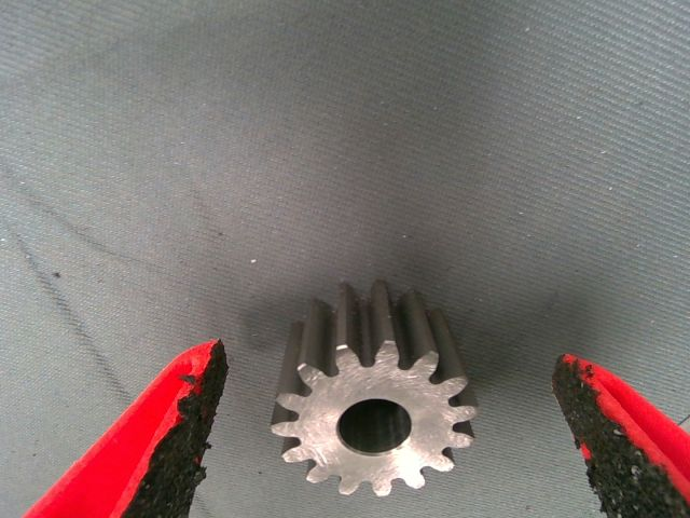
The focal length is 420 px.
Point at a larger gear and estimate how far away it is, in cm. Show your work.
Position in the image: (360, 362)
Edge pixels: (282, 376), (474, 403)
Size in the image = sqrt((474 - 282)^2 + (403 - 376)^2) = 194 px
Physical size ≈ 4.0 cm
Depth = focal length * physical size / size in the image = 420 * 4.0 / 194 = 8.7 cm
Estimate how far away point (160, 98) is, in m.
0.08
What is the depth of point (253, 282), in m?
0.10
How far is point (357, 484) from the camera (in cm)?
9.2
